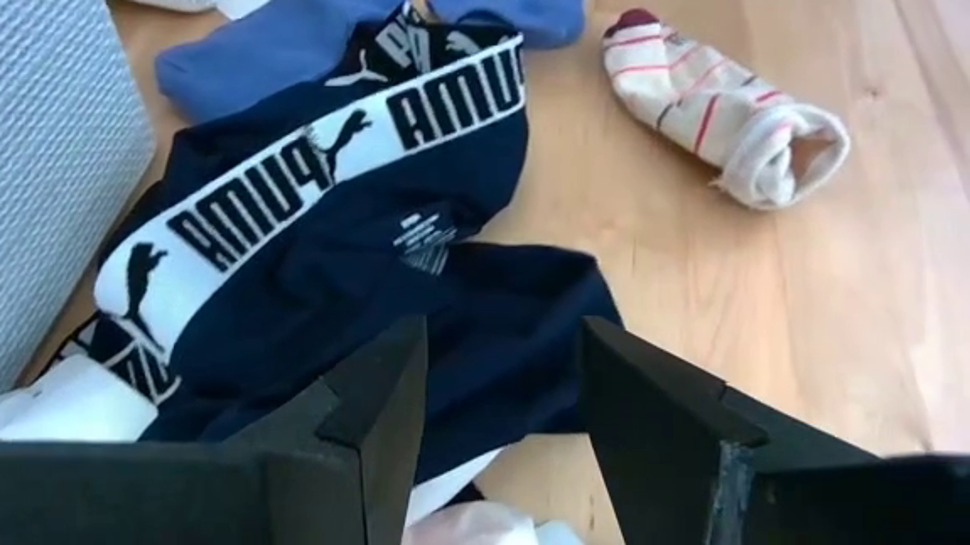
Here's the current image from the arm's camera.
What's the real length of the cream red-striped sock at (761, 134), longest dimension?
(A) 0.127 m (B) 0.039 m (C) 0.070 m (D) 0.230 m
A
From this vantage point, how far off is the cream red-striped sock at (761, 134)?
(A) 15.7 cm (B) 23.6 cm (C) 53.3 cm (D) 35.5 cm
B
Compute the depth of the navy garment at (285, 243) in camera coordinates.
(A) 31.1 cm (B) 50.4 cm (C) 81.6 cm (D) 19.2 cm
D
